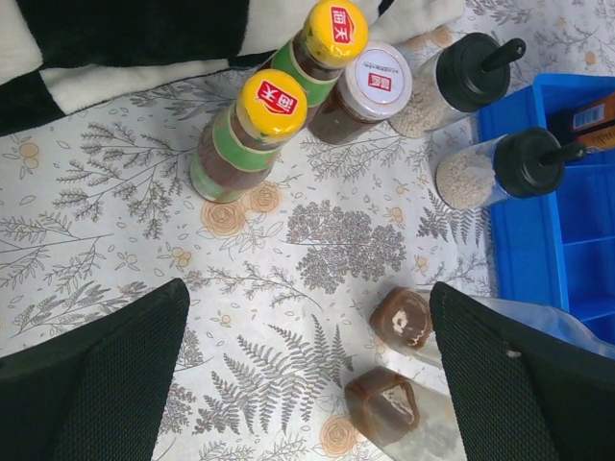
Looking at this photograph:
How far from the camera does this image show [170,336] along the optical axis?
129 millimetres

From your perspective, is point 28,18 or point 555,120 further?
point 555,120

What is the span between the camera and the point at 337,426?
0.39 meters

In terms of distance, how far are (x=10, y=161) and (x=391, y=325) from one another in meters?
0.34

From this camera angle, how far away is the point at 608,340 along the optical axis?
513 mm

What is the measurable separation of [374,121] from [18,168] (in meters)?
0.28

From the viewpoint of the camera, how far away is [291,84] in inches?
7.73

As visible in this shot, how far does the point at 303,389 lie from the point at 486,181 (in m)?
0.26

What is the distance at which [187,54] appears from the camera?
32.6cm

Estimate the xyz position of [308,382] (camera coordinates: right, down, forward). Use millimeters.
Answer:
(2, 143, 387)

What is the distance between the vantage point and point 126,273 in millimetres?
340

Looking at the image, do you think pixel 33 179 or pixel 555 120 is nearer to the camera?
pixel 33 179

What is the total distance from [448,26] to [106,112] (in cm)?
37.8

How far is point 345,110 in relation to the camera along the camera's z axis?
0.33 meters

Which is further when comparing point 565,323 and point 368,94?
point 368,94

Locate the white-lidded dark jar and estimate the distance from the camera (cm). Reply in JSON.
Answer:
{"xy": [368, 91], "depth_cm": 31.8}

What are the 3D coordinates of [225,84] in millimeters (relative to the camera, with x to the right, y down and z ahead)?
(-75, -133, 379)

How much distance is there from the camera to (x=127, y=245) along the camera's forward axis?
1.122 ft
